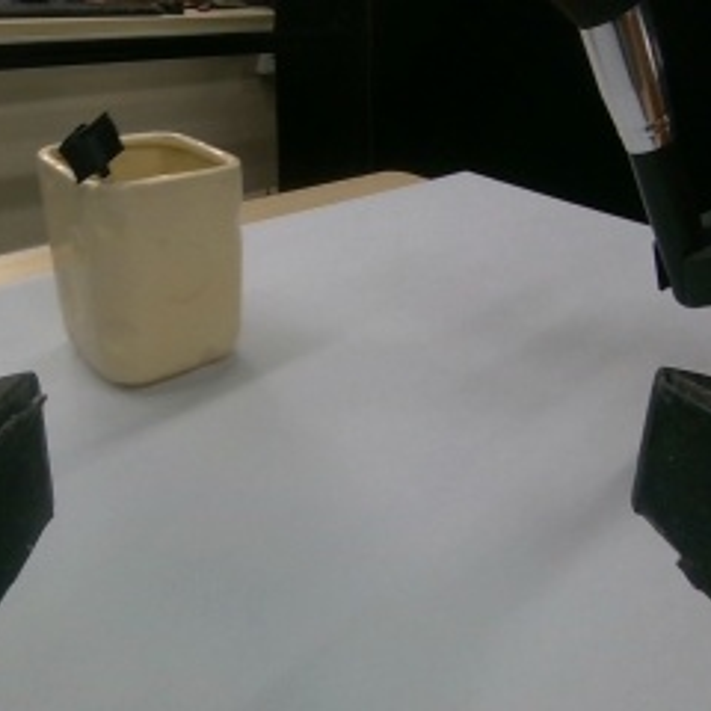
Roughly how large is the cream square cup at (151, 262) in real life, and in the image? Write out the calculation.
Real size ≈ 13.3 cm
Opposite edges: (133, 134), (168, 377)
Size in pixels = √((168 − 133)² + (377 − 134)²) = 246 px
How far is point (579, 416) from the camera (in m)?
0.324
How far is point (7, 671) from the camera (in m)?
0.198
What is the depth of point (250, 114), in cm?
182.2
